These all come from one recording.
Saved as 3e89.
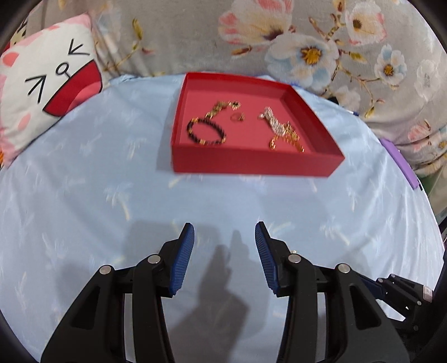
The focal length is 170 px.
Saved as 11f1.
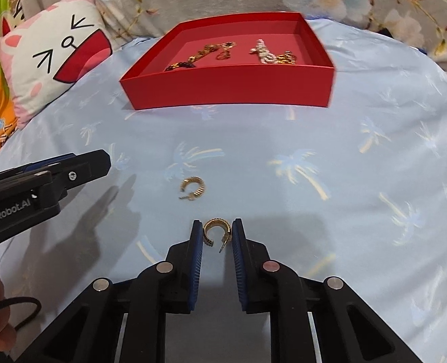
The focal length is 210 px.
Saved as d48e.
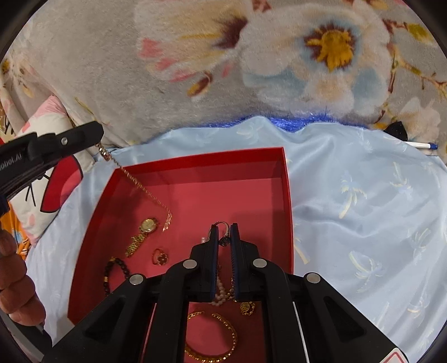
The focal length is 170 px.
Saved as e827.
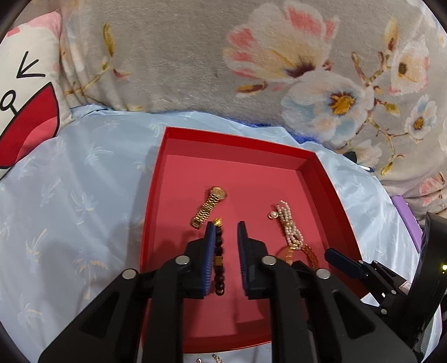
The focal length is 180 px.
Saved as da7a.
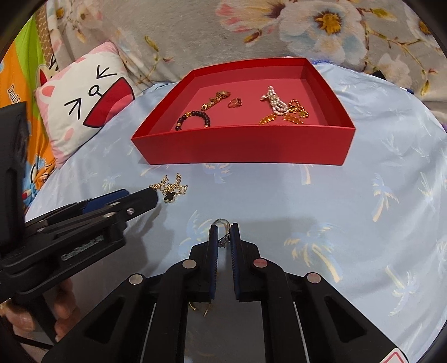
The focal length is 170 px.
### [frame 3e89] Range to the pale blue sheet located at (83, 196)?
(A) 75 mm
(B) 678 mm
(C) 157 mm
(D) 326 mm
C

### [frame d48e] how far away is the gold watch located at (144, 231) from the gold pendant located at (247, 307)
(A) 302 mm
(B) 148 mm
B

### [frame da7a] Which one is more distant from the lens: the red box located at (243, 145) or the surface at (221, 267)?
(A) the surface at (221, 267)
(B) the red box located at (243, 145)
B

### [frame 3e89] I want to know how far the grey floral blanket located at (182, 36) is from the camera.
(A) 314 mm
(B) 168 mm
A

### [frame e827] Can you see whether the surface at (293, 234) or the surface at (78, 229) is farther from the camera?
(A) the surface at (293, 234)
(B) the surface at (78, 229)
A

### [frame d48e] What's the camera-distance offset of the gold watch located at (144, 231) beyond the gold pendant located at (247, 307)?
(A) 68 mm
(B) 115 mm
A

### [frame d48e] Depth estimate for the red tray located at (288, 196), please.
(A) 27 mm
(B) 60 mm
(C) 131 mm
C

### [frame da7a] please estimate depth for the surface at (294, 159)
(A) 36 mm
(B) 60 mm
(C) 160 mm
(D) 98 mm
C

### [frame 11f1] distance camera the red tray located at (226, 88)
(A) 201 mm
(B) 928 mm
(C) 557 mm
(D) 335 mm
A

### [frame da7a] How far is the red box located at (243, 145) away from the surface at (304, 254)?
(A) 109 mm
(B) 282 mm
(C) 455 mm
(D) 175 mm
A

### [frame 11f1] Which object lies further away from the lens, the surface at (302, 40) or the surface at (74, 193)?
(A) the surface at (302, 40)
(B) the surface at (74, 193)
A

